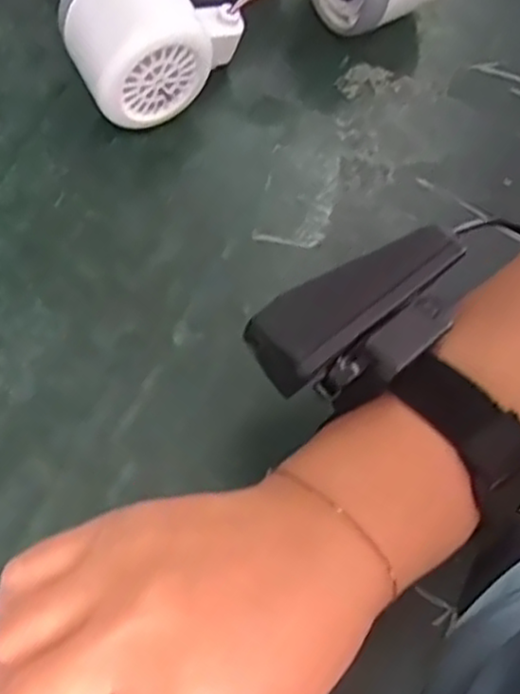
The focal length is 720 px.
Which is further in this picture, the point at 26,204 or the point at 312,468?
the point at 26,204

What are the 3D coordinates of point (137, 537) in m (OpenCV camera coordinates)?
(-0.035, 0.055, 0.200)

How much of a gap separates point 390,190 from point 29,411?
203 mm

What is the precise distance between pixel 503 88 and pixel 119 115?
0.651ft

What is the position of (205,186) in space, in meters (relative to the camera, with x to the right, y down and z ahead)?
(-0.028, -0.076, 0.366)

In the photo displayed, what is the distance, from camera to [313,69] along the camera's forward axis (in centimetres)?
41.0

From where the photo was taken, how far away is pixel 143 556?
19.4cm

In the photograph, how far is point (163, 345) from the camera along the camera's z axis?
326mm

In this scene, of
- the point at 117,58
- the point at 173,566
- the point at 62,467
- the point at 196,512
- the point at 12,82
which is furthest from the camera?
the point at 12,82

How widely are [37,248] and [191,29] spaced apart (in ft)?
0.40

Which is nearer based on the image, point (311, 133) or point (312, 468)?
point (312, 468)

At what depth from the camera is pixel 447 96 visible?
407 mm

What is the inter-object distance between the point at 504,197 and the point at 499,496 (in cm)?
19.3

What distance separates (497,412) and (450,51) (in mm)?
252

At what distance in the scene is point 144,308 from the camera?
1.080 ft

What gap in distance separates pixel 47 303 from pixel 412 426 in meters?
0.18

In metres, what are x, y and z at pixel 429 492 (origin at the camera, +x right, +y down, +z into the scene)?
(0.052, 0.046, 0.229)

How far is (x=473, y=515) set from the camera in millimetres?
233

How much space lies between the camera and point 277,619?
19.1cm

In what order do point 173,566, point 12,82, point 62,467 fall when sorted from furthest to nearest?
point 12,82 > point 62,467 > point 173,566

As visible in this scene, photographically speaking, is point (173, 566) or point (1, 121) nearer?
point (173, 566)

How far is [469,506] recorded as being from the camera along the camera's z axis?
0.23 m

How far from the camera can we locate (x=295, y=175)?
377mm
